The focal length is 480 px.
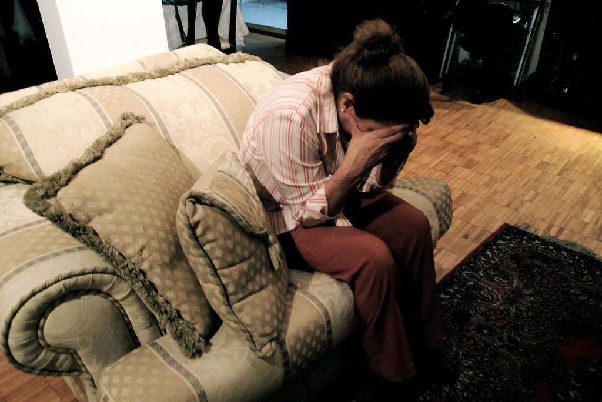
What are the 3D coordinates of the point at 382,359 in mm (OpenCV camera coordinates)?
(197, 385, 1154)

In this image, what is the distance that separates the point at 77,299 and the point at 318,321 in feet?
1.65

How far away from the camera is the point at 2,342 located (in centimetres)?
85

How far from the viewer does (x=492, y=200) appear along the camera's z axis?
90.9 inches

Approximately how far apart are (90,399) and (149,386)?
28 centimetres

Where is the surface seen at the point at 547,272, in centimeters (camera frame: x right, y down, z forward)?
(94, 27, 183)

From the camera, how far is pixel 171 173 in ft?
3.55

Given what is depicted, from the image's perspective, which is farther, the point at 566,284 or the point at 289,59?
the point at 289,59

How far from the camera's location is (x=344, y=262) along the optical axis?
3.77 feet

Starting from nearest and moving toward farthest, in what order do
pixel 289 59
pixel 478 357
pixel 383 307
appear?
pixel 383 307, pixel 478 357, pixel 289 59

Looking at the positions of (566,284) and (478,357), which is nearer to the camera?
(478,357)

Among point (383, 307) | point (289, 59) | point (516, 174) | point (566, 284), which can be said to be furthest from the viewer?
point (289, 59)

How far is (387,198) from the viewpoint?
4.54 ft

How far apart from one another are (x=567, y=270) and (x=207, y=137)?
146cm

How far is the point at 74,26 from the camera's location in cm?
183

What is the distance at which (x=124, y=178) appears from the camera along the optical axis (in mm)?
969

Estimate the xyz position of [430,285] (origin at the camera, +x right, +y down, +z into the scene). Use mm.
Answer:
(348, 228, 1285)

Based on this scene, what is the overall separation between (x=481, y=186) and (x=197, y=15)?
2968 millimetres

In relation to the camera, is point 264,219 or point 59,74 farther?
point 59,74

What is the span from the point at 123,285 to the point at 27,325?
169 millimetres

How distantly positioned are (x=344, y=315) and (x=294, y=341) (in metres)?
0.16

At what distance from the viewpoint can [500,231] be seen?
2.05 meters

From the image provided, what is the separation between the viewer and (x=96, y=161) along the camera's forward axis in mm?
1017
